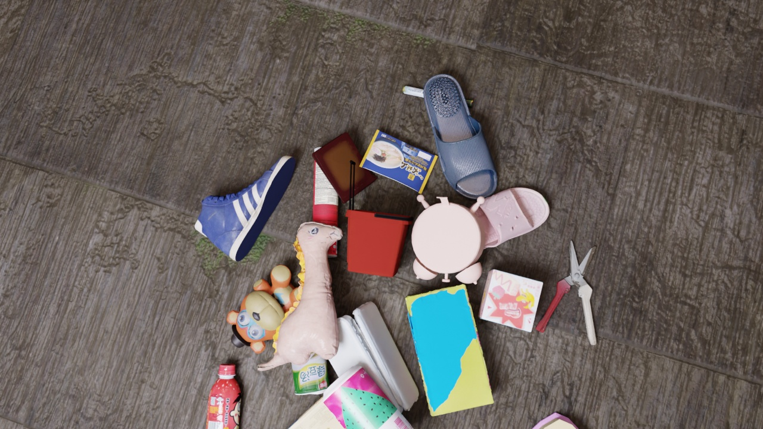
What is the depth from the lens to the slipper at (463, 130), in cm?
106.2
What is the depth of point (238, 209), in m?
1.042
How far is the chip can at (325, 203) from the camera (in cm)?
108.6
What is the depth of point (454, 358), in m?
0.975
